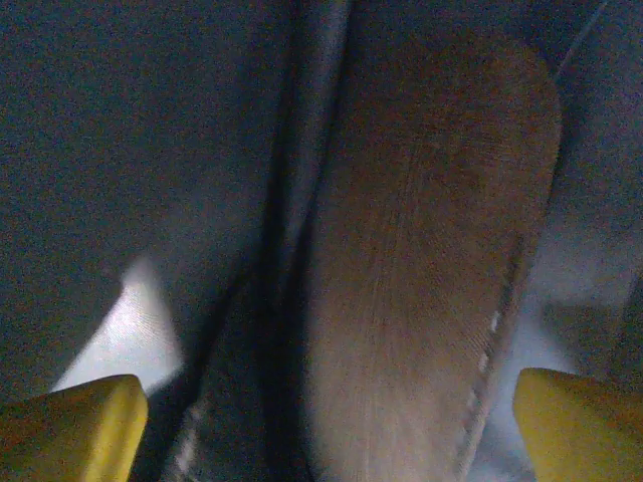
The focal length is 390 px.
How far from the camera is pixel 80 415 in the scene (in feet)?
0.235

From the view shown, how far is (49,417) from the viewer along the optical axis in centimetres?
7.0

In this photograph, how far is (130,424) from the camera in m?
0.088

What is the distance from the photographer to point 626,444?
6.1 centimetres

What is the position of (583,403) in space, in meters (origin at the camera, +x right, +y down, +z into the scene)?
(0.048, 0.030, 0.072)

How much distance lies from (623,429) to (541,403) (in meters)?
0.020

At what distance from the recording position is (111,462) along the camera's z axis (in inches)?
3.16

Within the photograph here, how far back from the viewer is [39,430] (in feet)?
0.219

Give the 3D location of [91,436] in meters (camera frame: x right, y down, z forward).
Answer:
(-0.045, 0.038, 0.074)

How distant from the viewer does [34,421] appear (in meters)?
0.070

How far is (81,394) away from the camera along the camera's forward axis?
0.079 m

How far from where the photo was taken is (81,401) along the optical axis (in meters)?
0.076

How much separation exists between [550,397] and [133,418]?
0.091 m

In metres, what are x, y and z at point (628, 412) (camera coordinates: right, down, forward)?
(0.055, 0.031, 0.070)
